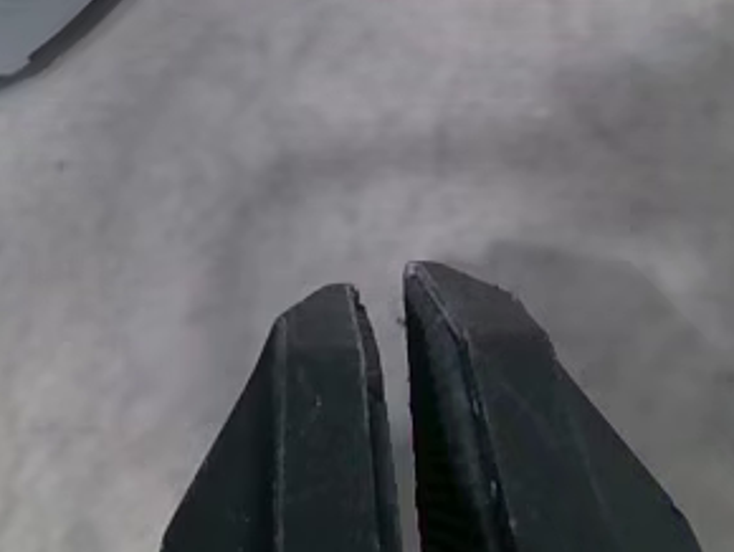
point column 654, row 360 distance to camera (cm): 9.4
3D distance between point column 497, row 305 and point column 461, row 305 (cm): 0.4
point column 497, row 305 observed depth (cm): 10.3
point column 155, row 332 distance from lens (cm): 12.6
